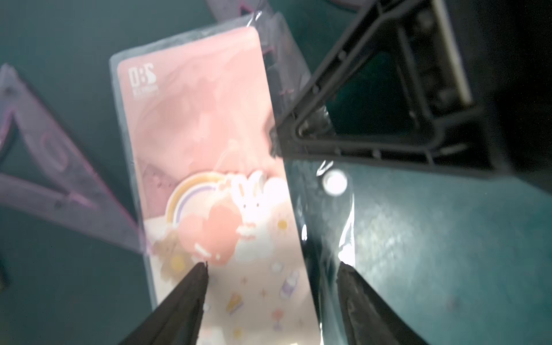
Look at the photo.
- Is the separation between the spot at (70,56) and the camera under 0.05 m?
= nope
- Is the separation between the spot at (319,143) and the camera under 0.16 m?
= yep
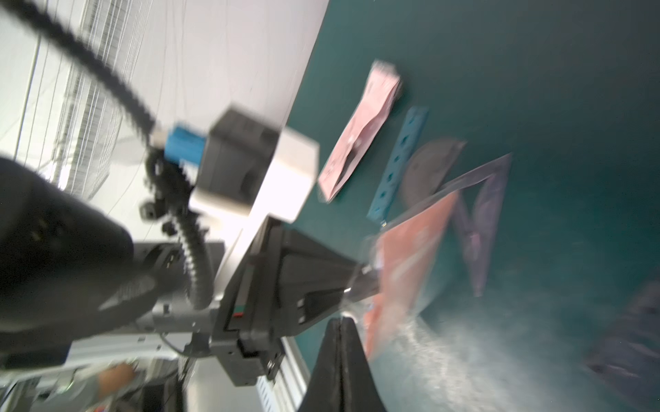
- Is the separation between the spot at (305,276) and the camera under 0.22 m?
= yep
- Is the separation between the spot at (200,76) and the camera under 0.4 m?
= nope
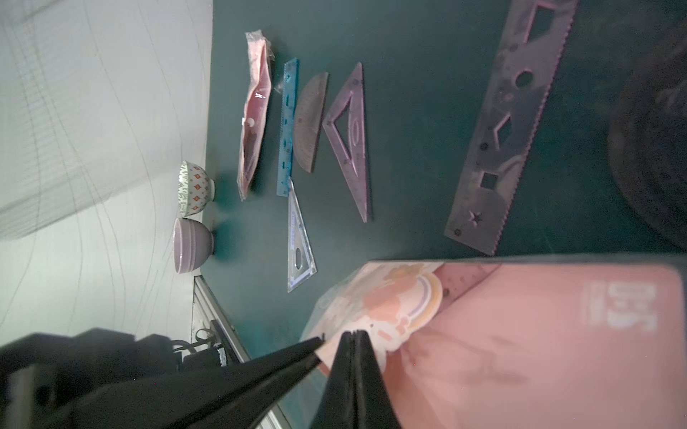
- Is the separation between the spot at (303,326) and the camera under 0.2 m?
= nope
- Is the separation between the spot at (259,14) and the camera under 0.82 m?
= yep
